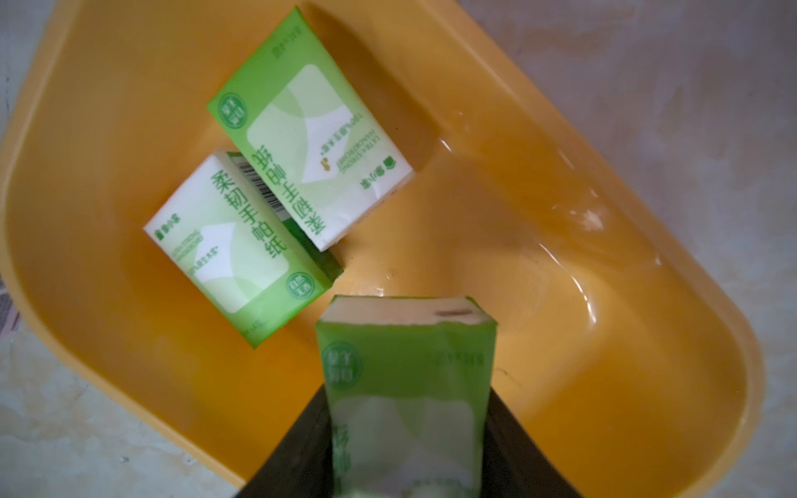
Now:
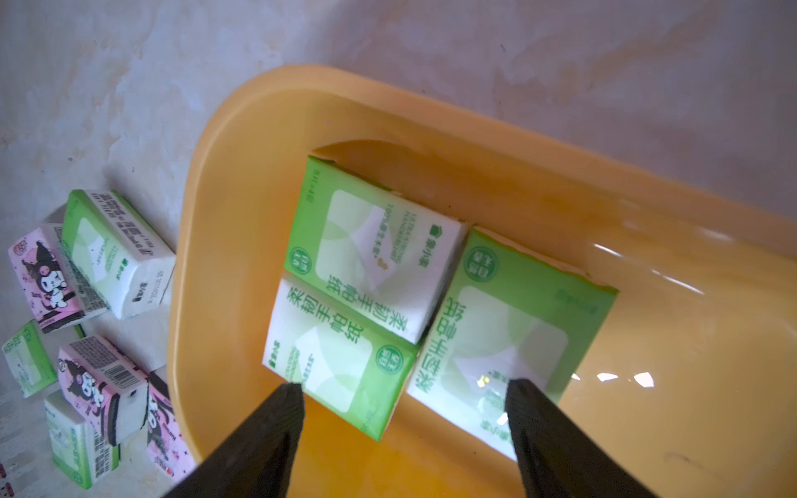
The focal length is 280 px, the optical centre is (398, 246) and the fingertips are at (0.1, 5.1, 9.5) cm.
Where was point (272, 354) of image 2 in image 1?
[163, 225]
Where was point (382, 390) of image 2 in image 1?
[280, 308]
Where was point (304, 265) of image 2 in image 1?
[236, 119]
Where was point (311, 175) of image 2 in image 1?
[289, 29]
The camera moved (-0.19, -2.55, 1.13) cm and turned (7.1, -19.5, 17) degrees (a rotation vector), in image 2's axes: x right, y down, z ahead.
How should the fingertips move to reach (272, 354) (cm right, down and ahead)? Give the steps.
Match in image 1: (163, 225)
Lens distortion: small, but non-square pixels can throw off triangulation
Estimated depth ≈ 14.3 cm
Right of the camera ≈ -6.5 cm
Down from the camera ≈ 5.2 cm
From the fingertips = (right, down, depth) - fingertips = (-6.5, 5.2, 14.3) - (0.1, 5.1, 9.5) = (-6.6, 0.1, 4.8) cm
Between the fingers? no
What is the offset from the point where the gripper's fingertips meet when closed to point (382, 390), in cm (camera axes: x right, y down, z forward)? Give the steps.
Match in image 1: (280, 308)
Lens distortion: small, but non-square pixels can throw off triangulation
Estimated depth ≈ 12.6 cm
Right of the camera ≈ -0.7 cm
Down from the camera ≈ 6.0 cm
From the fingertips = (right, down, depth) - fingertips = (-0.7, 6.0, 12.6) - (0.1, 5.1, 9.5) = (-0.8, 0.9, 3.1) cm
Between the fingers? no
